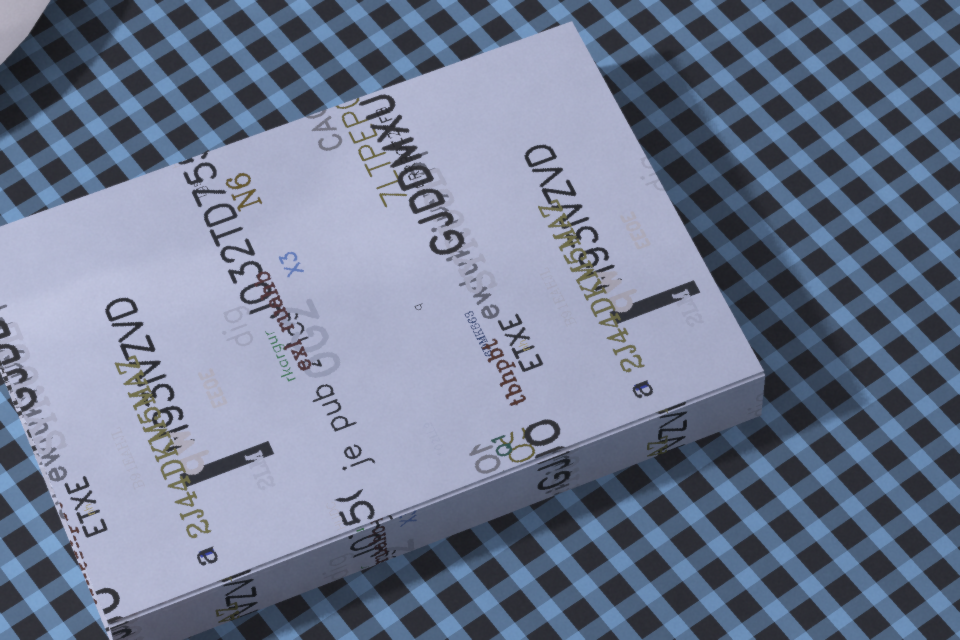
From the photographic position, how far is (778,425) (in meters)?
0.93

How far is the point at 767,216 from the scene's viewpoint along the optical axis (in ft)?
3.15

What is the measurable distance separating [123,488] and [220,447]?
0.03m

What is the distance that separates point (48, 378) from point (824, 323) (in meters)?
0.22

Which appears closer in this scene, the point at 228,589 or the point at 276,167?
the point at 228,589

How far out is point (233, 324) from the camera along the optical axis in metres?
0.92

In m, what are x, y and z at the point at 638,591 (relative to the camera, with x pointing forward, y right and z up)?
(0.900, 0.043, -0.073)

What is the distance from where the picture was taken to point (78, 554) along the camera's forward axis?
90.8 centimetres

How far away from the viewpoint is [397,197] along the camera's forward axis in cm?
94.0

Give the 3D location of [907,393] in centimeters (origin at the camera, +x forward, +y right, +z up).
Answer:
(93.0, 11.9, -2.1)

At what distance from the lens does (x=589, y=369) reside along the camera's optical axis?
2.984 feet

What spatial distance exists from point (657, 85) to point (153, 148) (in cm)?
15.0

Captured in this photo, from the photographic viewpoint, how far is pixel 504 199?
36.98 inches

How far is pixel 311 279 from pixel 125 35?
121mm

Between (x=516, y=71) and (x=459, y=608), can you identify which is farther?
(x=516, y=71)

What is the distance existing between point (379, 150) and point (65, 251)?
0.307 feet

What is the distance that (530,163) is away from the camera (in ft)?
3.10

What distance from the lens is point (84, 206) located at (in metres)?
0.94

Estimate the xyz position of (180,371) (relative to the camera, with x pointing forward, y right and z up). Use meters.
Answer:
(0.912, -0.082, -0.014)

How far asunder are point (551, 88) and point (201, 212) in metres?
0.11
